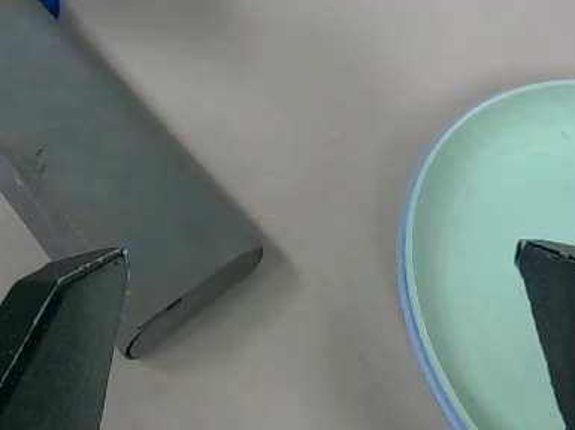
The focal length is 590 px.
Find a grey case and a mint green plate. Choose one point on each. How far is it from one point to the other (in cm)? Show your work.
Grey case: at (88, 169), depth ≈ 21.5 cm
Mint green plate: at (550, 161), depth ≈ 25.0 cm
Difference across the image ≈ 18.6 cm
Depth difference = 25.0 − 21.5 = 3.5 cm
Total distance = √(difference across the image² + depth difference²) = √(18.6² + 3.5²) = 18.9 cm
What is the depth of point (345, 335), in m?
0.216
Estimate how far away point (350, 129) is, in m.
0.260
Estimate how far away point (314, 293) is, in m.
0.223
